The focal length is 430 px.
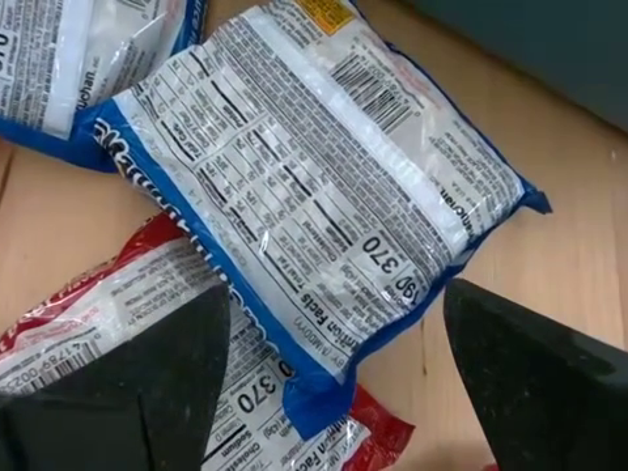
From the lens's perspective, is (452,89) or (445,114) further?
(452,89)

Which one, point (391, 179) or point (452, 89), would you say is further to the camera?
point (452, 89)

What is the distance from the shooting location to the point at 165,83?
130 millimetres

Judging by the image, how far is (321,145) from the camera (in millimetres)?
125

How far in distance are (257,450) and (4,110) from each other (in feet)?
0.427

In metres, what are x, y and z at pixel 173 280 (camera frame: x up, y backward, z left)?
(-0.014, -0.128, 0.043)

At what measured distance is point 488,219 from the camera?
0.423 ft

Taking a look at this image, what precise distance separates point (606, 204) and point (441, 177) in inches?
3.37

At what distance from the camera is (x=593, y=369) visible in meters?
0.065

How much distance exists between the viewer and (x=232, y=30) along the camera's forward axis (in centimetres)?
13.3

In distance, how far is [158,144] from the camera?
0.125 m

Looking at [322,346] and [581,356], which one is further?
[322,346]

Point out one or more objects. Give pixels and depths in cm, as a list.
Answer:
- blue-edged packet [314, 196]: 12.2 cm

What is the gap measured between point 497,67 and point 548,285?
8.9 centimetres

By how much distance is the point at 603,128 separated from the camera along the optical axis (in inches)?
6.80

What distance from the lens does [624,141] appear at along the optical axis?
0.565 ft

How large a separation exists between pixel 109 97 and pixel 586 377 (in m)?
0.145

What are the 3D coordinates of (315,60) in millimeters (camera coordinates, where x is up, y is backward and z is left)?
(54, -130, 0)
